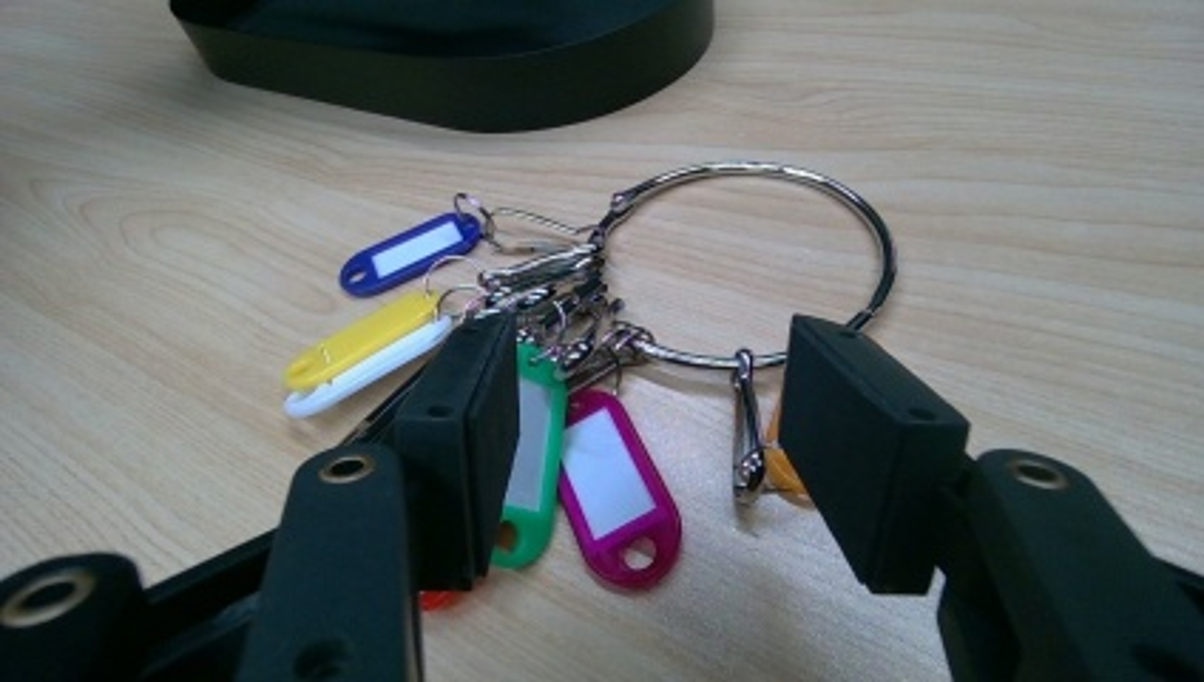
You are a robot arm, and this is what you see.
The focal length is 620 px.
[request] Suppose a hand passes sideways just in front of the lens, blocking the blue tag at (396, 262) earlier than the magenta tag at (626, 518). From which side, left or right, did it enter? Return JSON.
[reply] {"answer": "left"}
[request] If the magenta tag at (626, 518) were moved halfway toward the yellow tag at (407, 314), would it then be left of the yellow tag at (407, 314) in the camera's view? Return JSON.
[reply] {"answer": "no"}
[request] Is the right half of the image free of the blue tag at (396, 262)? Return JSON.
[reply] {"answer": "yes"}
